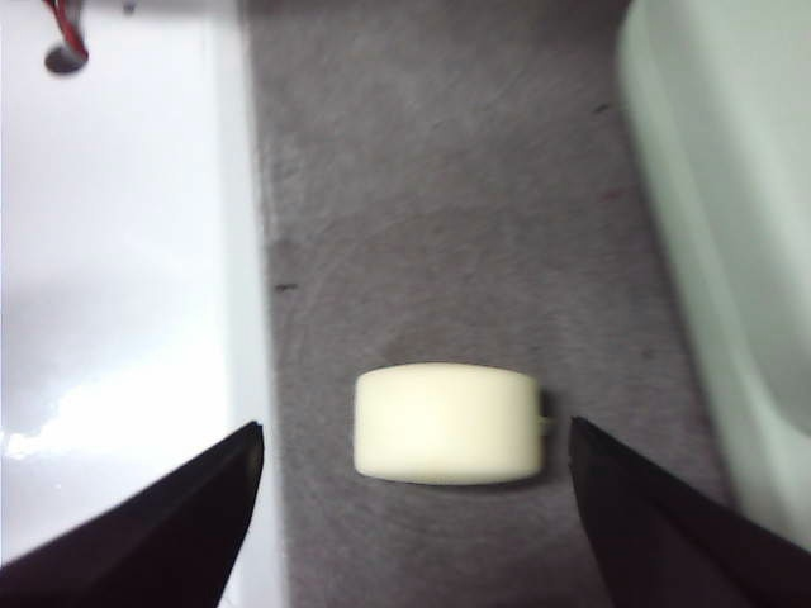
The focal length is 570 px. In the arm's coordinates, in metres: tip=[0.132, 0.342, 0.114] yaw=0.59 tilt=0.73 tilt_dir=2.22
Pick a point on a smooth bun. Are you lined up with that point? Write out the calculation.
Smooth bun: pixel (446, 421)
Where the gripper would land if lowered vertically: (425, 459)
Error right in the image ~ 0.007 m
Error up in the image ~ 0.011 m
Image right, in the arm's axes = (cos(yaw), sin(yaw)) = (cos(0.59), sin(0.59)) = (0.831, 0.556)
Image up, in the arm's axes = (-sin(yaw), cos(yaw)) = (-0.556, 0.831)
Move = error right * image right + error up * image up = 0.007 * (0.831, 0.556) + 0.011 * (-0.556, 0.831) = (0.000, 0.013) m
New position = tip + move = (0.132, 0.342) + (0.000, 0.013) = (0.132, 0.355) m
Distance to move = sqrt(0.000**2 + 0.013**2) = 0.013 m
Lined up (within 0.02 m)? 0.013 < 0.02, so yes
